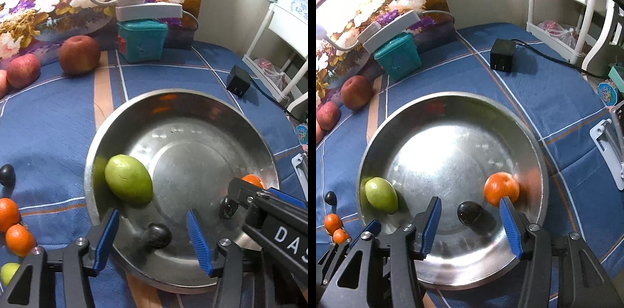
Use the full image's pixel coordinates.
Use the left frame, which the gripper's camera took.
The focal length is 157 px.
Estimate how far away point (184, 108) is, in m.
0.191
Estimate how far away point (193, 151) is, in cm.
18.6
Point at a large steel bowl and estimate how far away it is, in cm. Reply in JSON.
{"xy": [200, 113], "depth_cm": 19.4}
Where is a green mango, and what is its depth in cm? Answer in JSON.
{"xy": [128, 179], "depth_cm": 12.8}
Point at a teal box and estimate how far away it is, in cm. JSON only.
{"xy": [142, 40], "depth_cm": 19.7}
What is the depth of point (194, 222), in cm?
9.7
